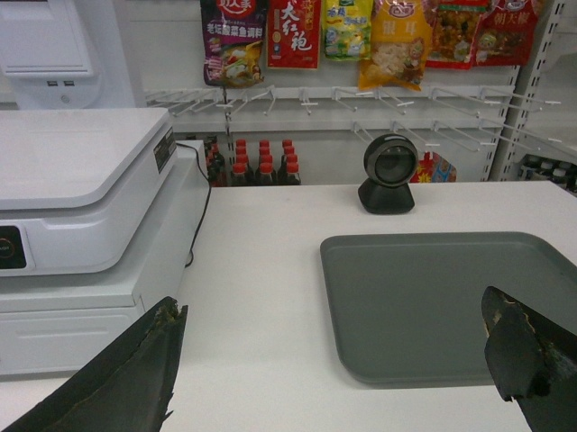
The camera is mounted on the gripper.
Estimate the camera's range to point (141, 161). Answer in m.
0.387 meters
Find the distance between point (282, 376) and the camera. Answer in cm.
36.1 centimeters
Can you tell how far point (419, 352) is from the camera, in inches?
15.0 inches
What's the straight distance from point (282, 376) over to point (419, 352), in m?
0.146 meters
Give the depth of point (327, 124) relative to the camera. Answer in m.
1.122 meters
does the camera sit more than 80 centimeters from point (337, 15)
yes
